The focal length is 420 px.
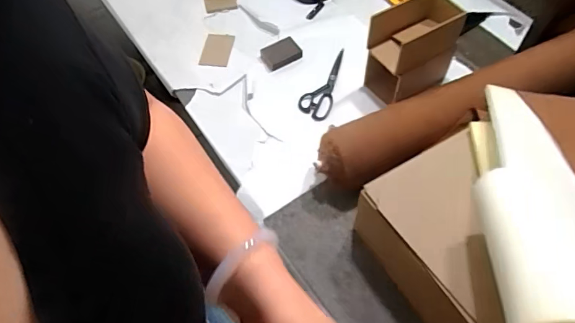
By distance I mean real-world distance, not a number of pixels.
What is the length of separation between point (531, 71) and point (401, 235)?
1.806 feet

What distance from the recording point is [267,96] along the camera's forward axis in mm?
1076

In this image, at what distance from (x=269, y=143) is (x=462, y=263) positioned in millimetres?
507

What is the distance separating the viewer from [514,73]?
95.4 centimetres

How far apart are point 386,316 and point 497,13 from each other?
953 mm

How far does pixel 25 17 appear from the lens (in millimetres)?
243

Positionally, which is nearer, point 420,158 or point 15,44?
point 15,44

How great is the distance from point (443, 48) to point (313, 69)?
1.071 ft

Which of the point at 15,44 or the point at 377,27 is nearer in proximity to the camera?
the point at 15,44

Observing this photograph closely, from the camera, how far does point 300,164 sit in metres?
0.963

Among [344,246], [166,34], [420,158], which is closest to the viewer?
[420,158]

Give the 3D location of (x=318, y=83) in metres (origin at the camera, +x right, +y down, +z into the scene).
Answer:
(0.080, -0.198, 1.079)

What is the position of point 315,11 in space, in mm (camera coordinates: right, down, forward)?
(80, -438, 1234)

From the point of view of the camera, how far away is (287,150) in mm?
999

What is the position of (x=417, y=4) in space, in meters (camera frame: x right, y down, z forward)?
(0.290, -0.351, 0.946)

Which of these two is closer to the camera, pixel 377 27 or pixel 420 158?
pixel 420 158

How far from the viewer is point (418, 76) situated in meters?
0.997

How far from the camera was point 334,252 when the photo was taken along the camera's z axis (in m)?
0.850

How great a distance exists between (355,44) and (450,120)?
0.361 metres

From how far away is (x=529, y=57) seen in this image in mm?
972

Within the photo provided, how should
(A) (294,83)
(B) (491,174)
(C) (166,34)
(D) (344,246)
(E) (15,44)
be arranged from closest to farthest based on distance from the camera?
(E) (15,44) < (B) (491,174) < (D) (344,246) < (A) (294,83) < (C) (166,34)

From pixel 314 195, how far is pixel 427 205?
0.283 m

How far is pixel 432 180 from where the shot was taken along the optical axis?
0.717m
